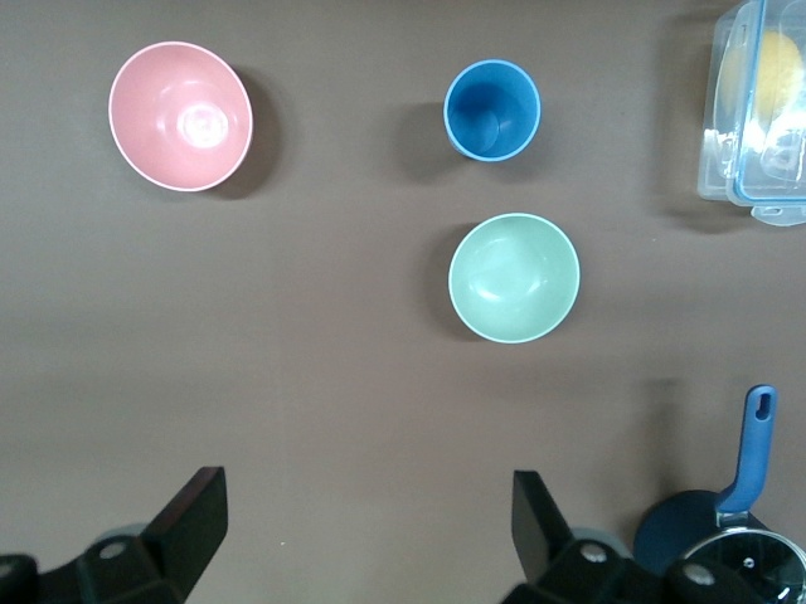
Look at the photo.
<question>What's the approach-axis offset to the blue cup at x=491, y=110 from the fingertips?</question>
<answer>Around 367 millimeters.</answer>
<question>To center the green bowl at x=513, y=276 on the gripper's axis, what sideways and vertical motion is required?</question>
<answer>Right: 135 millimeters, then up: 46 millimeters.</answer>
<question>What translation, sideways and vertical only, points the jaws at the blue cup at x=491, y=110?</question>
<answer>Right: 103 millimeters, then up: 220 millimeters.</answer>
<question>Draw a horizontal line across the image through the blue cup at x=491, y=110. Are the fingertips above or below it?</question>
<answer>Below.</answer>
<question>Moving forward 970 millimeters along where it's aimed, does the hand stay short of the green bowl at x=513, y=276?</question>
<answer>No.</answer>
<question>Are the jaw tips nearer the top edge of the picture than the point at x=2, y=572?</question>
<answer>Yes.</answer>
